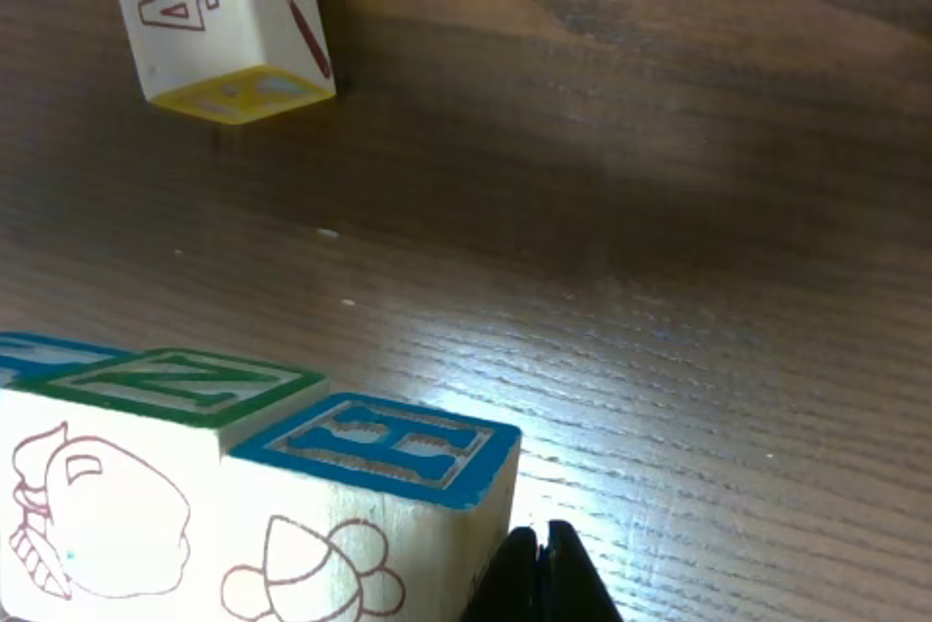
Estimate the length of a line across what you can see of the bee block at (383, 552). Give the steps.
Physical size ≈ 3.3 cm
Edges: (228, 541), (485, 560)
Size in pixels = √((485 − 228)² + (560 − 541)²) = 258 px
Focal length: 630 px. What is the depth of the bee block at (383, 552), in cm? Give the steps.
Distance from the camera = focal length × physical size ÷ size in pixels = 630 × 3.3 ÷ 258 = 8.1 cm
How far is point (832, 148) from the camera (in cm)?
12.8
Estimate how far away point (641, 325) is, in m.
0.142
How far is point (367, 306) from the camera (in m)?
0.155
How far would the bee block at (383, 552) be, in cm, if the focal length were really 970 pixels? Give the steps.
Distance from the camera = focal length × physical size ÷ size in pixels = 970 × 3.3 ÷ 258 = 12.4 cm
